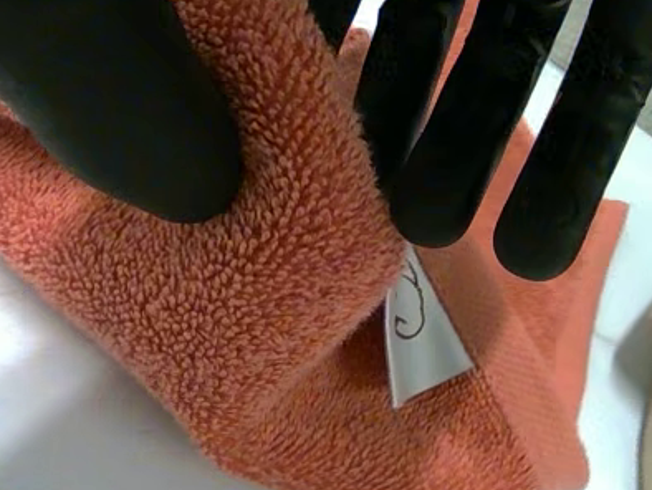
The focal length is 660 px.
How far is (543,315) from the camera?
0.832ft

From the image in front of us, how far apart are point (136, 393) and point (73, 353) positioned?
18mm

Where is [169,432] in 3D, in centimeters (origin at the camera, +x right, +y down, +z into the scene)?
(-3.7, 4.5, 15.5)

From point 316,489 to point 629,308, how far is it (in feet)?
0.713

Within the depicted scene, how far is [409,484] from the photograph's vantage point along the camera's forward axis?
0.160m

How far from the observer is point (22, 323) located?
6.29 inches

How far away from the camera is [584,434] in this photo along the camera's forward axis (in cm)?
22.5

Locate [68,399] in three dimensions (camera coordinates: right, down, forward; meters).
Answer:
(-0.059, 0.036, 0.150)

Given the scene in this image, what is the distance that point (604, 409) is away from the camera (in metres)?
0.240

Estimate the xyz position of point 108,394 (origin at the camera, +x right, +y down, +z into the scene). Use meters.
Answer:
(-0.052, 0.036, 0.156)

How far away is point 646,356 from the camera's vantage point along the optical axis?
11.12 inches

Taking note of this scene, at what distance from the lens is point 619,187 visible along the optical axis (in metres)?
0.436

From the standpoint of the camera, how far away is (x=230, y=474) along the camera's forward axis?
0.498 ft

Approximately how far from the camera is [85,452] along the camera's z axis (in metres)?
0.143
